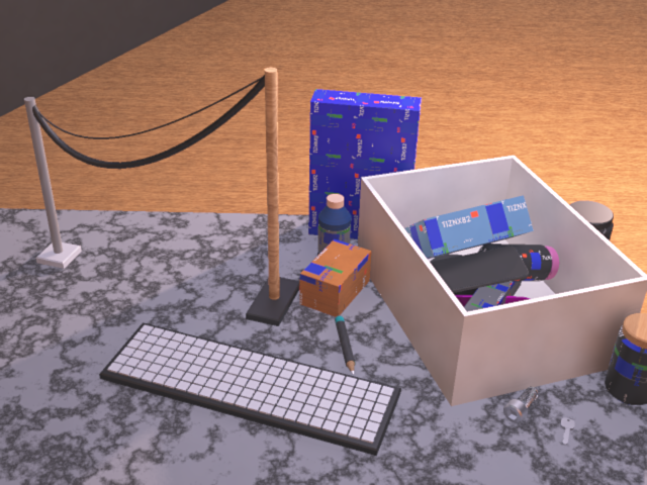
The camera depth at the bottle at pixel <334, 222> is 145 cm.
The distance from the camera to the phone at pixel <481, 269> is 130 cm.
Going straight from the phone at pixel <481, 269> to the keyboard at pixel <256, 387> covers 40 cm.
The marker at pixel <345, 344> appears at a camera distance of 130 cm.
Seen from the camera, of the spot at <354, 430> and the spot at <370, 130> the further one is the spot at <370, 130>.
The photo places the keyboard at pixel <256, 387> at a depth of 121 cm.
